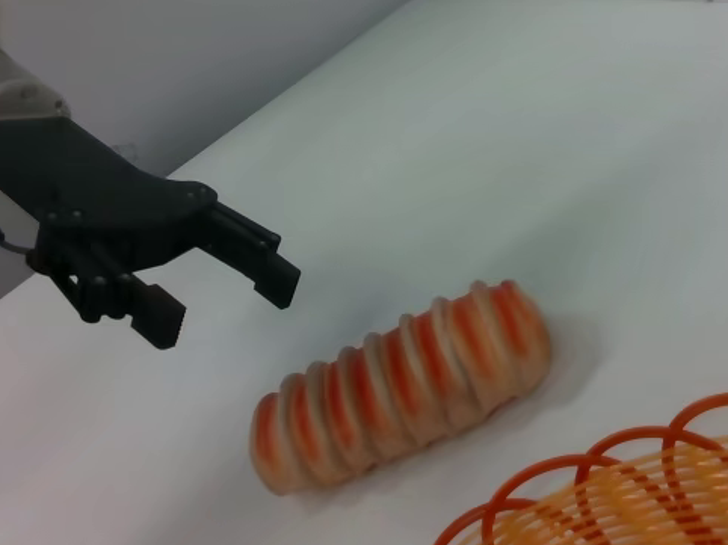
Prompt: will need to grip the loaf at (x=402, y=382), how wide is it
Give it in centimeters. Format: JSON
Response: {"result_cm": 5.9}

Prompt: Give me the longest visible dimension of the loaf at (x=402, y=382). Give it in centimeters. Format: JSON
Response: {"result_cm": 14.5}

